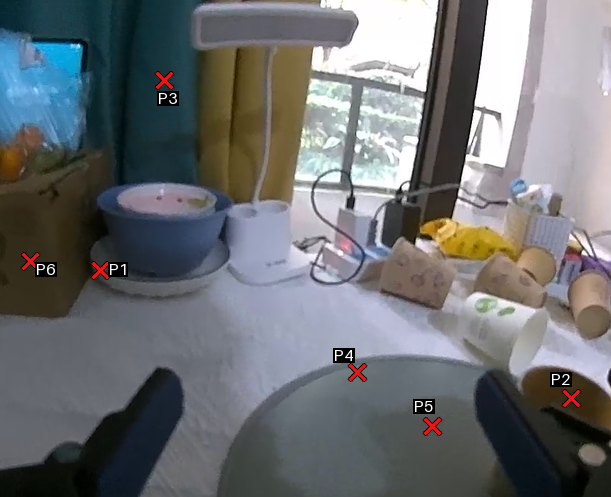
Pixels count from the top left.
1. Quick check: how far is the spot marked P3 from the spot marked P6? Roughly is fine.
10 in
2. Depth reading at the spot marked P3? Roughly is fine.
17 in
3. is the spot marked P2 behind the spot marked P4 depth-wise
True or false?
false
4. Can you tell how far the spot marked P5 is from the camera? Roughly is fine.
10 in
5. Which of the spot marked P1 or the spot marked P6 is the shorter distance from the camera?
the spot marked P6
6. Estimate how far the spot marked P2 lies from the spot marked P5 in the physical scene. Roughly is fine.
4 in
